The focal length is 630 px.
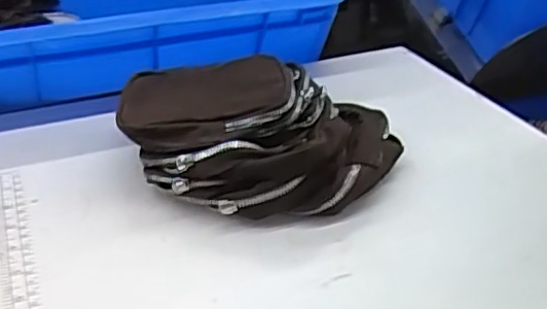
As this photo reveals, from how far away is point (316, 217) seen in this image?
44.0 centimetres

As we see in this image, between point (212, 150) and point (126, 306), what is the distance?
0.382 feet

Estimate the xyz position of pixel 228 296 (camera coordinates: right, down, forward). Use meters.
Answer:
(-0.029, 0.092, 0.410)

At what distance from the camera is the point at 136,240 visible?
1.407ft

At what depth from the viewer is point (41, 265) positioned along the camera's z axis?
41.2cm

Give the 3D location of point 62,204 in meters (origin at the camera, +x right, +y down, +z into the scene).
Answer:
(-0.156, 0.037, 0.460)

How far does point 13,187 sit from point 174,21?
0.687 feet

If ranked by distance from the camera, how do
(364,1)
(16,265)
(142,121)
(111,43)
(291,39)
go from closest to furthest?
(16,265) < (142,121) < (111,43) < (291,39) < (364,1)

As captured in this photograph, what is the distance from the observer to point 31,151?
517mm

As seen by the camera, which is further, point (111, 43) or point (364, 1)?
point (364, 1)

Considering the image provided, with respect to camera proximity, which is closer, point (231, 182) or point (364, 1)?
point (231, 182)

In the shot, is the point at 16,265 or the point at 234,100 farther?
the point at 234,100

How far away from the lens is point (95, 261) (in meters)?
0.419

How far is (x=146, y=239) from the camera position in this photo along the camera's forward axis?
42.8 cm

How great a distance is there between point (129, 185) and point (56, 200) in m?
0.054

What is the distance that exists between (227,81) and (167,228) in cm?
13.9

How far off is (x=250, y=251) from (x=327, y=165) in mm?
80

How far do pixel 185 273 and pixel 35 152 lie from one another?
0.626 ft

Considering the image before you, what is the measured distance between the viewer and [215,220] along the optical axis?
0.435 m

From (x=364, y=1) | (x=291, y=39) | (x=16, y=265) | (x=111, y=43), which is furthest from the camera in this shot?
(x=364, y=1)

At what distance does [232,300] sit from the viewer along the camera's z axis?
0.410 m

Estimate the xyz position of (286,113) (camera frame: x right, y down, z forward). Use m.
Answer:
(0.009, -0.030, 0.460)

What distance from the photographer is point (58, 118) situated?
57.7 centimetres
